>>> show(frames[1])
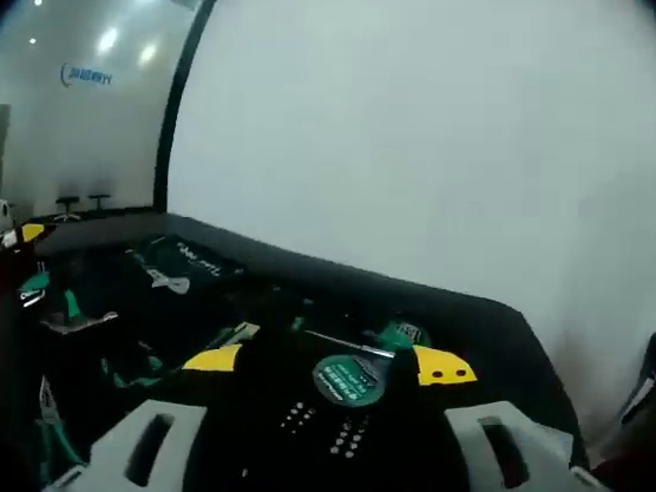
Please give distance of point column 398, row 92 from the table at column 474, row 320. 48.7 cm
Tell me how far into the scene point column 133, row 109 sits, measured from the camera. 64.5 cm
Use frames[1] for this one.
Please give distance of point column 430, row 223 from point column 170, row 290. 48.0 cm
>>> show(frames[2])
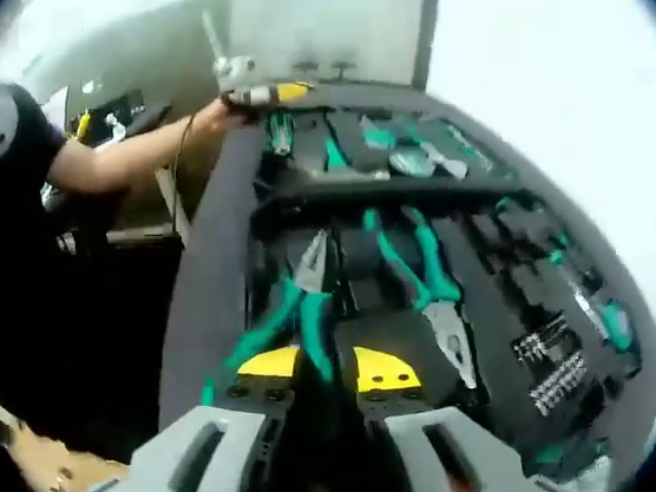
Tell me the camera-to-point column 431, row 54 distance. 72.0 cm
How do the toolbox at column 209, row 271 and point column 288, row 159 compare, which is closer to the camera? The toolbox at column 209, row 271
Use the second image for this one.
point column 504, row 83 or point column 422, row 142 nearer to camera Point column 422, row 142
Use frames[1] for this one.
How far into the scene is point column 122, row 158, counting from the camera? 68.5 cm
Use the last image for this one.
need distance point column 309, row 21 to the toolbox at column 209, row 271 95.5 cm
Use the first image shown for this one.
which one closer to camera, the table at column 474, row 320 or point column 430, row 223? The table at column 474, row 320
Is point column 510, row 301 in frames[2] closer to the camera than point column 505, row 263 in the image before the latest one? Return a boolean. True
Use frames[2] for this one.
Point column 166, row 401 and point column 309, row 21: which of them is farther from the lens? Point column 309, row 21
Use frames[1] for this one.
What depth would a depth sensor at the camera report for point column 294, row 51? 56.2 cm
